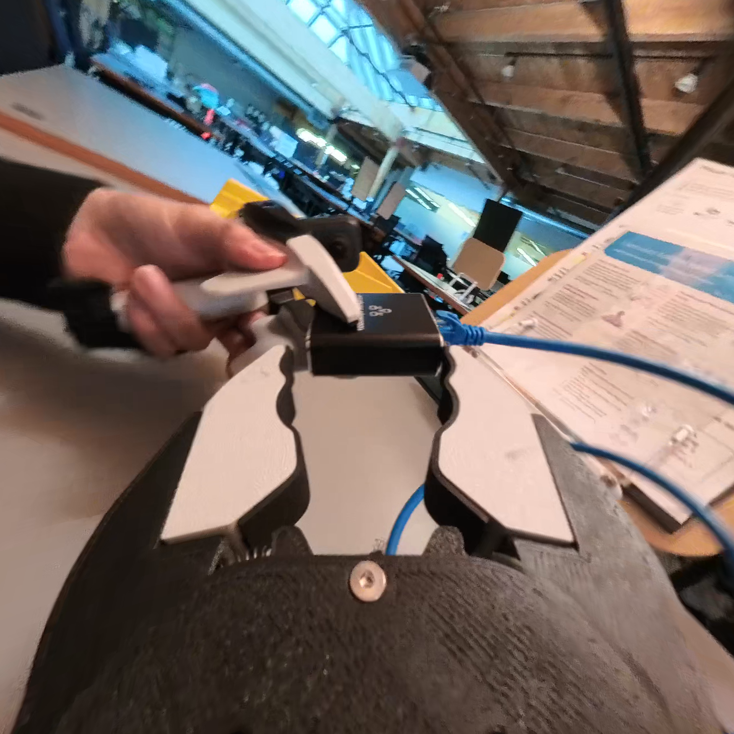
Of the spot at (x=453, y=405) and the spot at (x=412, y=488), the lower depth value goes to the spot at (x=453, y=405).
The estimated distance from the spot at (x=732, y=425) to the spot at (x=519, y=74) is 612 centimeters.
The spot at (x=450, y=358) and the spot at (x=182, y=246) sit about 15 centimeters from each other.
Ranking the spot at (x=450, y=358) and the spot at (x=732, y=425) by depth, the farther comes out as the spot at (x=732, y=425).
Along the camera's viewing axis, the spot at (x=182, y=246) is 16 centimeters out.
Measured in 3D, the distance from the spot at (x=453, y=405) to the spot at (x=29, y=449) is 21 centimeters.
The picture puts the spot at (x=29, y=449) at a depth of 16 centimeters.
